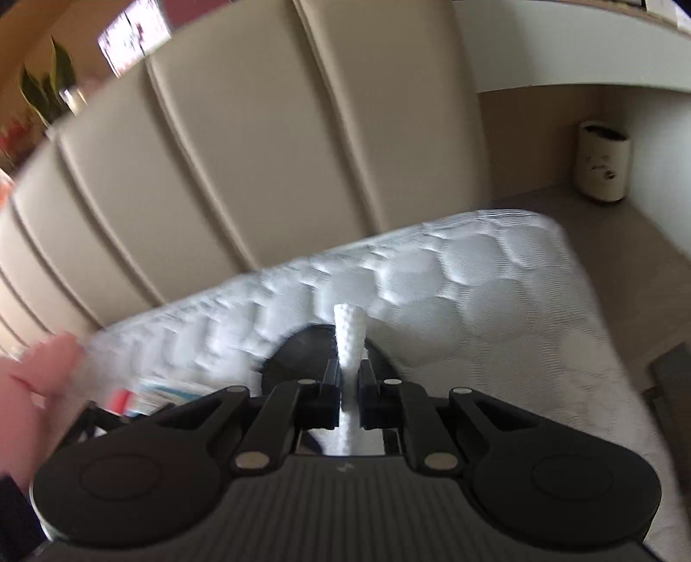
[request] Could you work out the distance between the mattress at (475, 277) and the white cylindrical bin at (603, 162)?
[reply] 41.1 inches.
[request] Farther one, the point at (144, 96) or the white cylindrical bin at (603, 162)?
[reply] The white cylindrical bin at (603, 162).
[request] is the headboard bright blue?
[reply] no, it's beige
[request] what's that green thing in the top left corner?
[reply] a plant with green leaves
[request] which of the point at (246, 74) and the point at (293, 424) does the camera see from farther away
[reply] The point at (246, 74).
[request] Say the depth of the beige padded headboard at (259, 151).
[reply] 13.1 inches.
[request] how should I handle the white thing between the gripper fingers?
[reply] Keep a light, steady grip and lift it slowly so it doesn't slip out.
